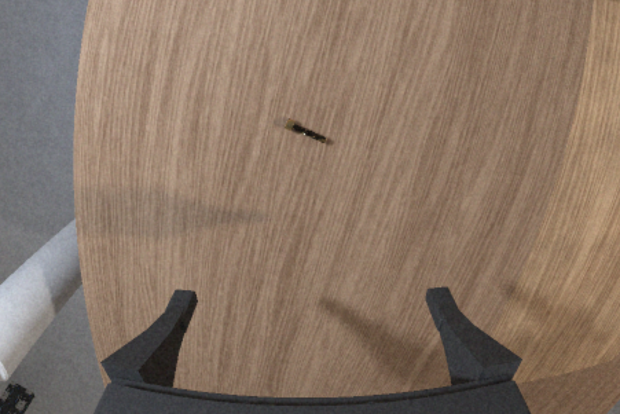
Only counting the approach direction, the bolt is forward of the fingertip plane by 7.1 cm.
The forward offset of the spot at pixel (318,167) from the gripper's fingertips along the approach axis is 7.5 cm.
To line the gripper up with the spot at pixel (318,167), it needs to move 0.4 cm to the right.
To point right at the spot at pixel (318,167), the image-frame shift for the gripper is up.
